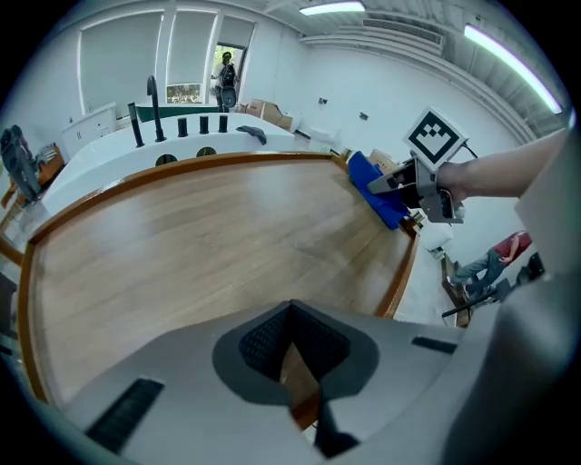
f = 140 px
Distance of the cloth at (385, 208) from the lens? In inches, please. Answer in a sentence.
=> The range from the camera to the cloth at (385, 208) is 9.0 inches.
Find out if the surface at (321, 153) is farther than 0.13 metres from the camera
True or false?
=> true
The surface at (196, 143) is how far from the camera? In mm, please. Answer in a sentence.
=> Along the camera's viewing axis, the surface at (196, 143) is 510 millimetres out.
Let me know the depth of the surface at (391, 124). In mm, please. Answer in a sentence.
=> From the viewpoint of this photo, the surface at (391, 124) is 1875 millimetres away.
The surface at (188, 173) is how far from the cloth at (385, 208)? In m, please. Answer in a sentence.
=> The cloth at (385, 208) and the surface at (188, 173) are 0.333 metres apart.
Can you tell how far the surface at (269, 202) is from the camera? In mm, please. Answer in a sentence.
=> The range from the camera to the surface at (269, 202) is 174 millimetres.
